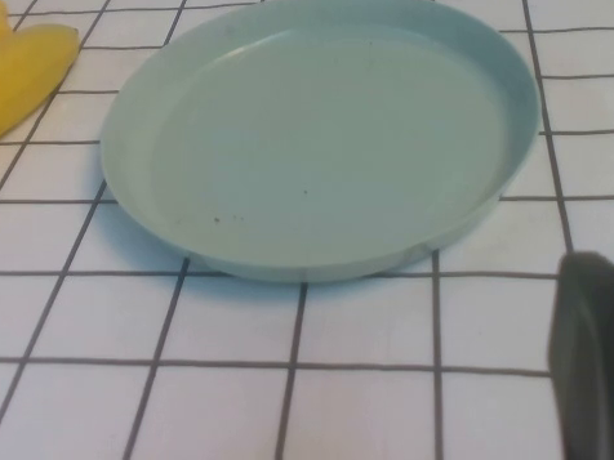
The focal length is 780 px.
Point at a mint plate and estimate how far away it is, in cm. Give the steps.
Pixel: (321, 133)
Endpoints: (102, 154), (538, 120)
Span in the image = √((538 - 102)² + (154 - 120)²) = 437 px
Actual span ≈ 18.5 cm
Distance = focal length × actual span / span in the image = 780 × 18.5 / 437 = 33.0 cm
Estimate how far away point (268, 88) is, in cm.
38.5
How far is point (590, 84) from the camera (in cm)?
36.8
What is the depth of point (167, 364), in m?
0.275
